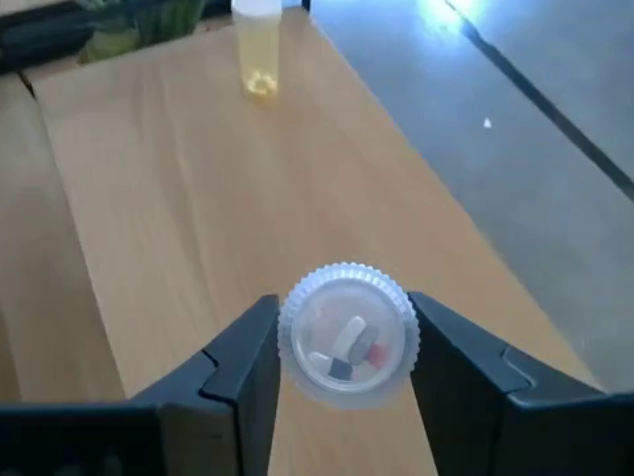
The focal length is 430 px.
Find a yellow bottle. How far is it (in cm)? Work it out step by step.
Location: (262, 32)
Endpoints: (238, 48), (278, 48)
Size in pixels = 278 - 238 = 40 px
True size: about 2.4 cm
Depth = focal length * true size / size in pixels = 430 * 2.4 / 40 = 25.8 cm
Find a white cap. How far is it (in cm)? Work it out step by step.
Location: (346, 319)
Endpoints: (348, 263), (348, 407)
Size in pixels = 407 - 263 = 144 px
True size: about 3.1 cm
Depth = focal length * true size / size in pixels = 430 * 3.1 / 144 = 9.3 cm
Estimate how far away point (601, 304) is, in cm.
126.3
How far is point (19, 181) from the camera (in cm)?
40.7
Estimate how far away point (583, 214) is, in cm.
141.9
